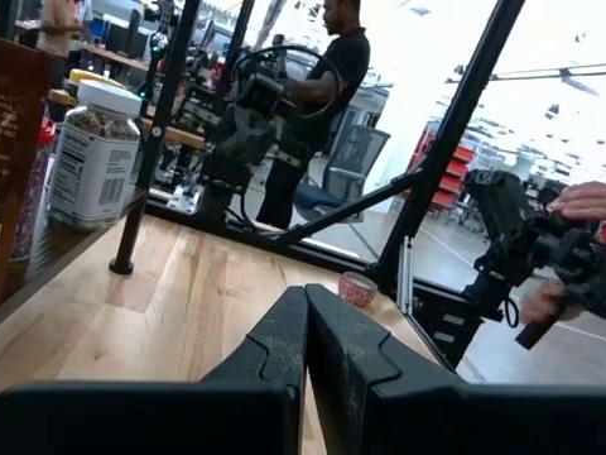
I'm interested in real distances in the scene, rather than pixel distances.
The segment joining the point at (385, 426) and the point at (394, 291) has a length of 0.785 metres.
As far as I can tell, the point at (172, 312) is 0.436 metres from the camera.
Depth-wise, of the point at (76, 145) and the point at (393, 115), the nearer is the point at (76, 145).
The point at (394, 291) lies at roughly 0.815 metres from the camera.
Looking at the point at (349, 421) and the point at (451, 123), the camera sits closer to the point at (349, 421).
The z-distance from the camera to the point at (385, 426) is 0.054 metres.
